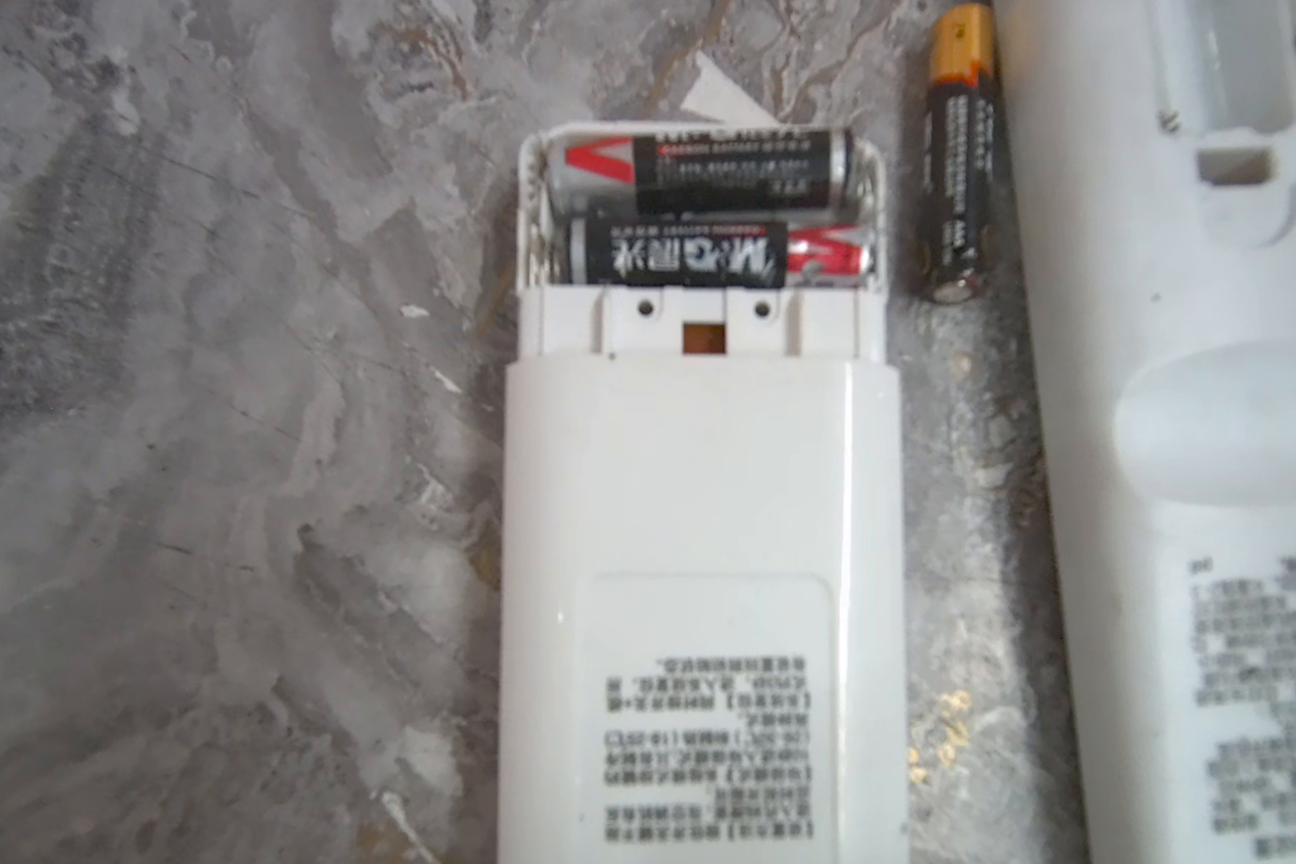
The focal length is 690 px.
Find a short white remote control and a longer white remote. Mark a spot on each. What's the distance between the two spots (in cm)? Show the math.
Short white remote control: pixel (698, 642), depth ≈ 8.6 cm
Longer white remote: pixel (1230, 535), depth ≈ 9.5 cm
Offset in the image plane ≈ 7.5 cm
Depth offset = 9.5 − 8.6 = 0.9 cm
Distance = √(offset in the image plane² + depth offset²) = √(7.5² + 0.9²) = 7.6 cm
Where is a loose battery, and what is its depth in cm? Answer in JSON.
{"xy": [959, 151], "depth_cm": 10.8}
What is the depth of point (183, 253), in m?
0.109
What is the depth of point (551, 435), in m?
0.088
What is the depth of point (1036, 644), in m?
0.112
